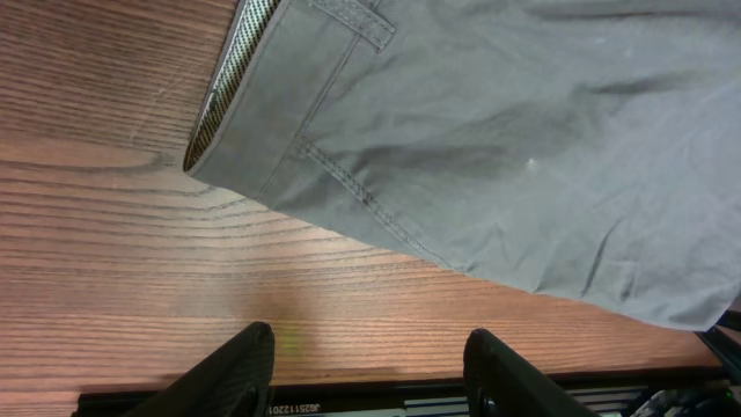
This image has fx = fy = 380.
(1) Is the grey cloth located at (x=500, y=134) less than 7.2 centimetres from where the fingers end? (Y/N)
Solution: N
